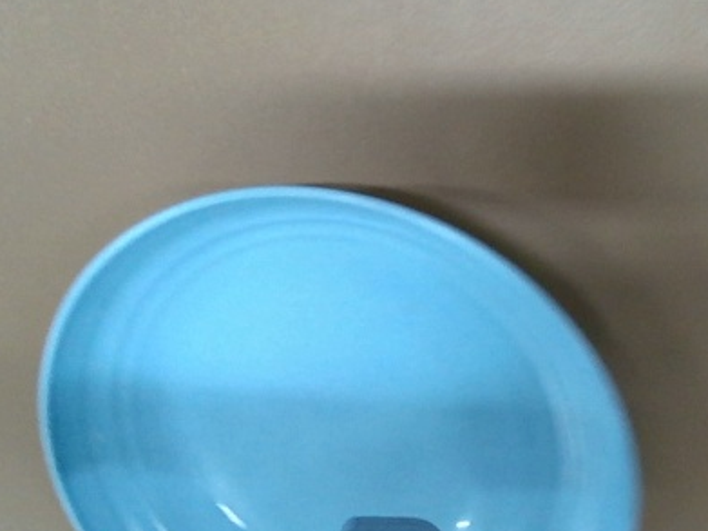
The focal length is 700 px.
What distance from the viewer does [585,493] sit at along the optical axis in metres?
0.207

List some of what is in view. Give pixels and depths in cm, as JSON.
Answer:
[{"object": "blue plate", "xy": [305, 361], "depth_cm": 23.3}]

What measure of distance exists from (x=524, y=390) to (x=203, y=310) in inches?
4.23

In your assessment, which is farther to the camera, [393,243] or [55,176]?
[55,176]

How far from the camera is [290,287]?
22.6 centimetres

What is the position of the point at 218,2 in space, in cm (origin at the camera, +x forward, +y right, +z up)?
(21.1, -3.7, 7.3)

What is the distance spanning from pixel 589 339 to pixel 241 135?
12.3cm

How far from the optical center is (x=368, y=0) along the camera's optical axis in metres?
0.199

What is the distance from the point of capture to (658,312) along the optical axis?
200mm

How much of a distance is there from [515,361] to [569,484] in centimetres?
4.4

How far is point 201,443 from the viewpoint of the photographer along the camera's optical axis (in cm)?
25.5

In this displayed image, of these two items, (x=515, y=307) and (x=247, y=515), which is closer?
(x=515, y=307)

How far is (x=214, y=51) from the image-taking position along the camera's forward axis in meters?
0.216

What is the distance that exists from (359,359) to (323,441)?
0.114 ft

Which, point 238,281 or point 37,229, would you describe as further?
point 37,229

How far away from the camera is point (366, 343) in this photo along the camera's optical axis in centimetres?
22.5

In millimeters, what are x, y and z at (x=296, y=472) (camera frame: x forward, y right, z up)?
(247, -20, -73)

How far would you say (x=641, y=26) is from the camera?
0.591 ft
